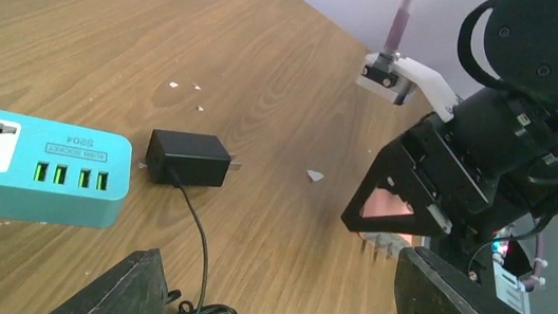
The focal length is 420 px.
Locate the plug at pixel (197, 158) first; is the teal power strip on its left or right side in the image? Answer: left
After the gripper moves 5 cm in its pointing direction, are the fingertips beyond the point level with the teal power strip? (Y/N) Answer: N.
